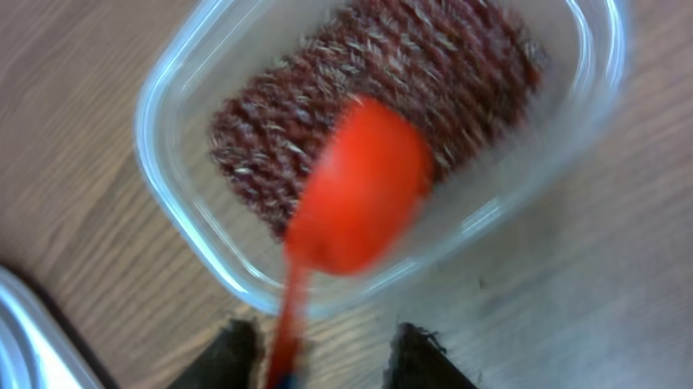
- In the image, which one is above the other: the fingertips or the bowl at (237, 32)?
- The bowl at (237, 32).
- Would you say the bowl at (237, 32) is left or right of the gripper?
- Left.
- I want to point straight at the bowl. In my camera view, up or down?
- Up.
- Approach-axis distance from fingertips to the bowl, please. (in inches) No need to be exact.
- 6 in.
